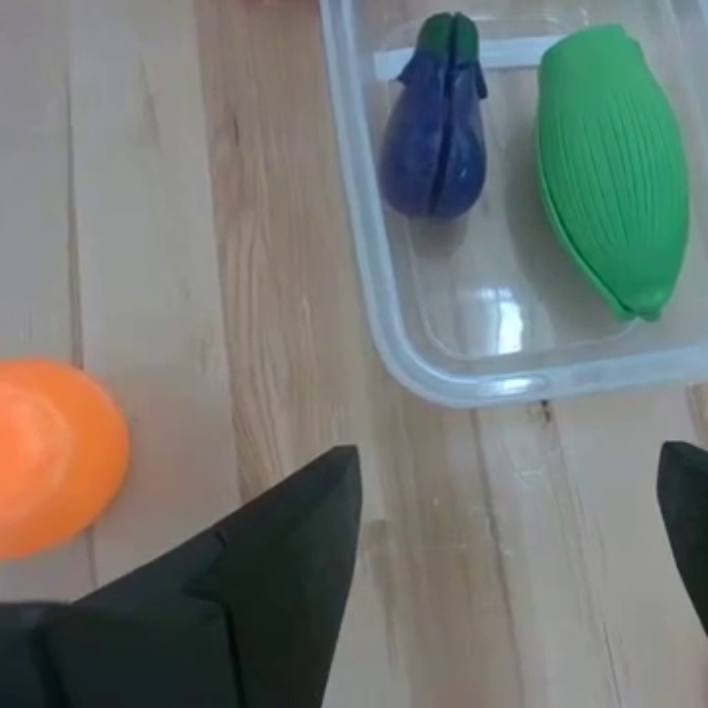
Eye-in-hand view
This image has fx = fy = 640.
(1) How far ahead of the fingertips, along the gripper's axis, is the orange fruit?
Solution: around 3.9 cm
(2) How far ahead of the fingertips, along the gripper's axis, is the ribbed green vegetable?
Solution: around 10.3 cm
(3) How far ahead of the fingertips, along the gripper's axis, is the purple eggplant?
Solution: around 10.5 cm
